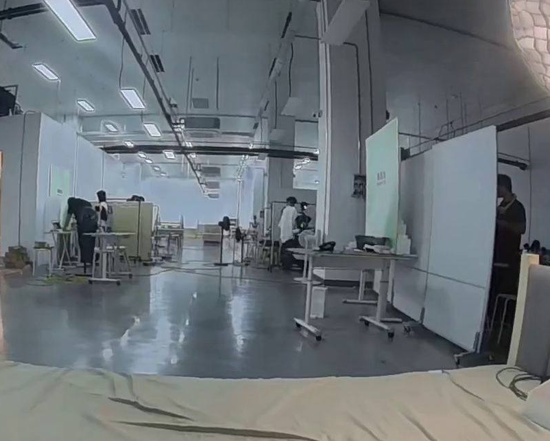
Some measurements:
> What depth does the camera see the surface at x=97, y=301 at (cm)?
397
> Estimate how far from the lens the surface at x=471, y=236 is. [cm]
301
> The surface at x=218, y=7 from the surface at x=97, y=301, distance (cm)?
533
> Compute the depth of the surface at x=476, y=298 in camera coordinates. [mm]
2844
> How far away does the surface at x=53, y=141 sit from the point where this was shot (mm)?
6478
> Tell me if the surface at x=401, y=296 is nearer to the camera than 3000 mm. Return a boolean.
false
